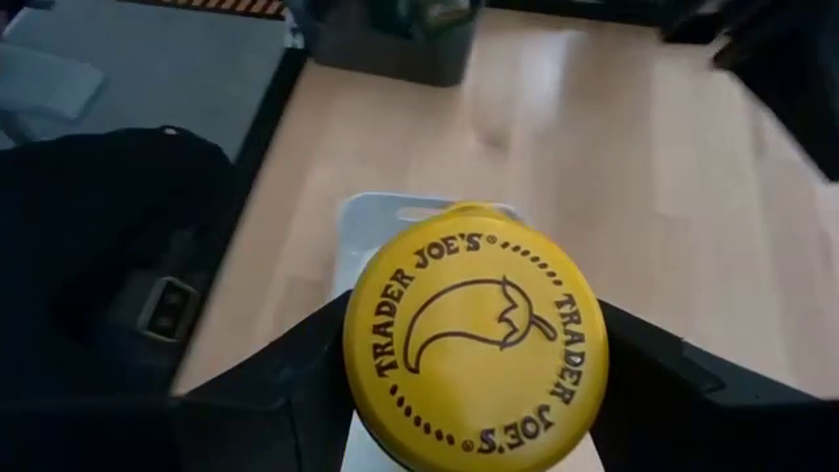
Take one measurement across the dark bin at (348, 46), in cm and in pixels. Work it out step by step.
Real span ≈ 17.6 cm
Edges: (306, 43), (472, 43)
Span in the image = 472 − 306 = 166 px
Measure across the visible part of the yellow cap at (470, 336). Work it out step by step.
Real span ≈ 4.5 cm
Edges: (344, 336), (604, 336)
Span in the image = 604 − 344 = 260 px
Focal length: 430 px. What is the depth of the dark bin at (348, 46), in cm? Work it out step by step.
Depth = focal length × real span ÷ span in the image = 430 × 17.6 ÷ 166 = 45.6 cm
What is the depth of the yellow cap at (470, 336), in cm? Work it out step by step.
Depth = focal length × real span ÷ span in the image = 430 × 4.5 ÷ 260 = 7.4 cm
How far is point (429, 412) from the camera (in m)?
0.067
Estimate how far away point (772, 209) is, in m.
0.386
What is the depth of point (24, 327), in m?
0.341
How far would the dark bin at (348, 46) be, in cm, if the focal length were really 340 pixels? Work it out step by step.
Depth = focal length × real span ÷ span in the image = 340 × 17.6 ÷ 166 = 36.0 cm
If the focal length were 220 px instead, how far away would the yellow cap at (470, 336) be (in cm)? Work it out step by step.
Depth = focal length × real span ÷ span in the image = 220 × 4.5 ÷ 260 = 3.8 cm
